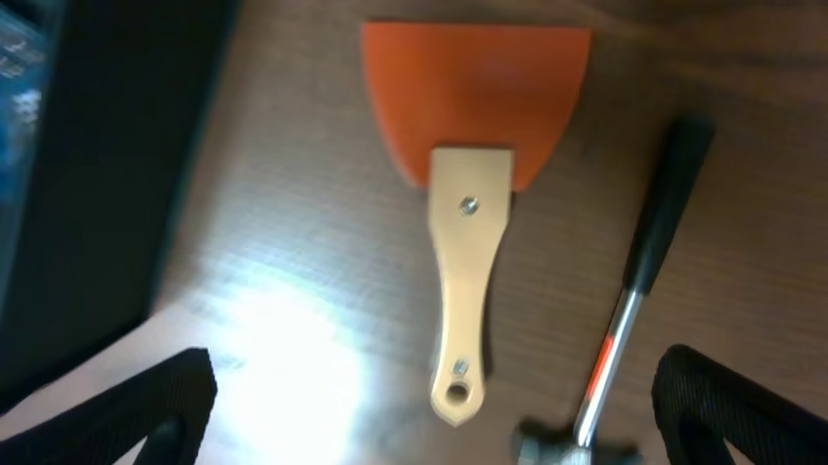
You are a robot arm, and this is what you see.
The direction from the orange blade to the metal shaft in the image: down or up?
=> Down
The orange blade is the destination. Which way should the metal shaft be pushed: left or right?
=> Left
